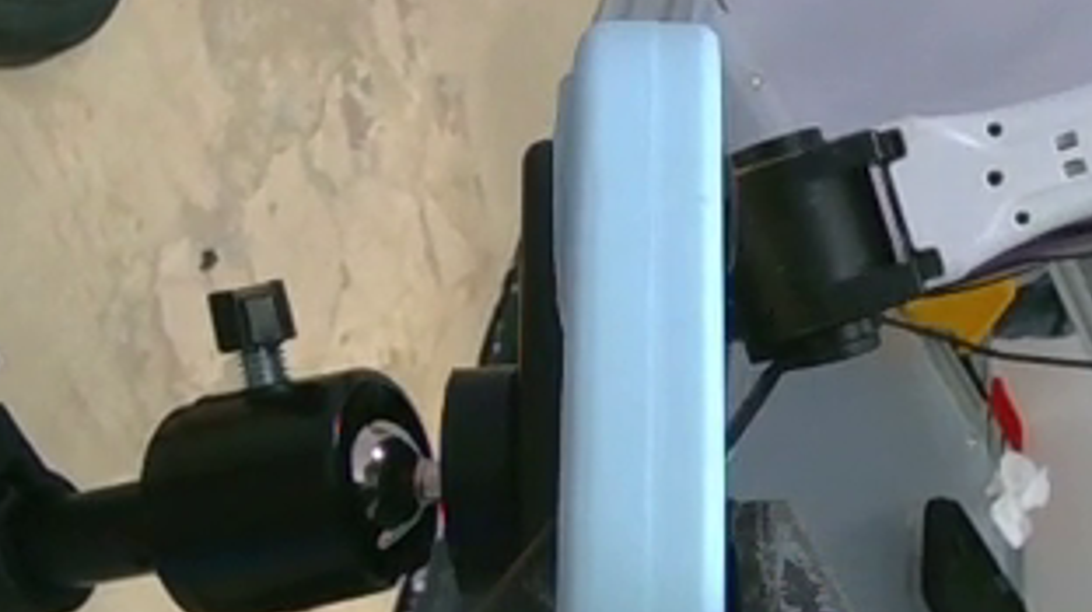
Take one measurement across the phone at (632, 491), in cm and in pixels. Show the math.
True size ≈ 1.2 cm
Edge pixels: (558, 491), (726, 491)
Size in pixels = 726 − 558 = 168 px
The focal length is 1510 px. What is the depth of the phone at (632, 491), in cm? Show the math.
Distance from the camera = focal length × true size / size in pixels = 1510 × 1.2 / 168 = 10.8 cm
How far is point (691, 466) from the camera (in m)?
0.109
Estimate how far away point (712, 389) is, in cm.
11.1
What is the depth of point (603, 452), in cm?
10.9
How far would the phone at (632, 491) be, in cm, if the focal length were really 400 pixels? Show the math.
Distance from the camera = focal length × true size / size in pixels = 400 × 1.2 / 168 = 2.9 cm
